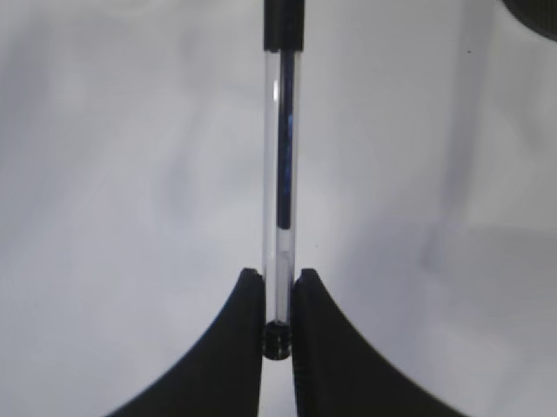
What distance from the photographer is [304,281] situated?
0.11 meters

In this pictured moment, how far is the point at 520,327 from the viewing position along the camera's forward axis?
0.20 meters

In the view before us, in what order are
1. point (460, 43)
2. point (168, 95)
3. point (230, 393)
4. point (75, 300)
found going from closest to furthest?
point (230, 393)
point (460, 43)
point (168, 95)
point (75, 300)

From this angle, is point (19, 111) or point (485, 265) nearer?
point (485, 265)

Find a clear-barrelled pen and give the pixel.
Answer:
[283,174]

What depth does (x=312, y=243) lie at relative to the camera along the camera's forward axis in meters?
0.21

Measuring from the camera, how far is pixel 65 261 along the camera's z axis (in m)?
0.23

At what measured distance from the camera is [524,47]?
187mm

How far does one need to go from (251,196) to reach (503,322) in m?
0.13

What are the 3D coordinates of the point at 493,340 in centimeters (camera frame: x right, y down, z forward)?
(10.1, 7.0, 20.5)

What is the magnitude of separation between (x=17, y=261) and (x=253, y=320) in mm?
205

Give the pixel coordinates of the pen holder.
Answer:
(535, 13)

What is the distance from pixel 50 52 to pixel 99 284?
0.12m

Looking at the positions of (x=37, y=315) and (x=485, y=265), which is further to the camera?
(x=37, y=315)

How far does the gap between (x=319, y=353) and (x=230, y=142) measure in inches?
5.86

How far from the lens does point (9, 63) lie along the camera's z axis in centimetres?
22.5

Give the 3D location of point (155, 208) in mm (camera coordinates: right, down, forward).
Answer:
(-65, 9, 222)

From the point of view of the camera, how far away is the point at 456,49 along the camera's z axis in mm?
191

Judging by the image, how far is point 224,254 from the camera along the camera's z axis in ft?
0.72
